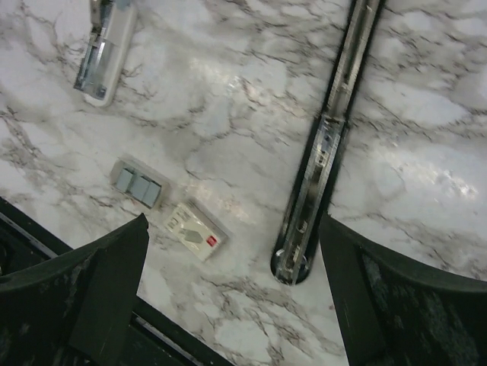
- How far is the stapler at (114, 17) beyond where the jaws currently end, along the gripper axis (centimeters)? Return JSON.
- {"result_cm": 21}
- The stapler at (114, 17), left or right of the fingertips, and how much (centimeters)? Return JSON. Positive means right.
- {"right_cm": -11}
